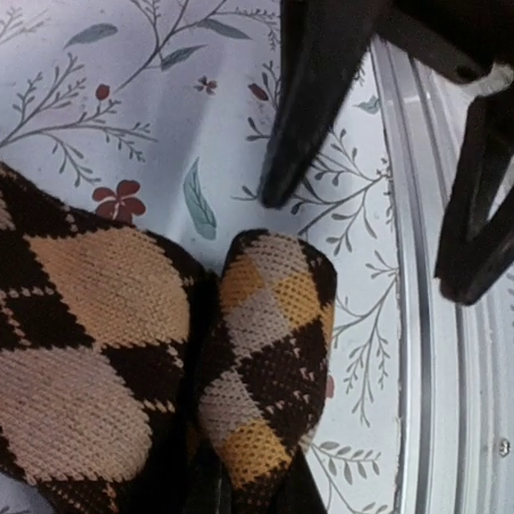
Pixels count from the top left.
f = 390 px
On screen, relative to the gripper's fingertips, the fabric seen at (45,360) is higher.
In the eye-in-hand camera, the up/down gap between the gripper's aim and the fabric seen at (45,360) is 3.4 centimeters up.
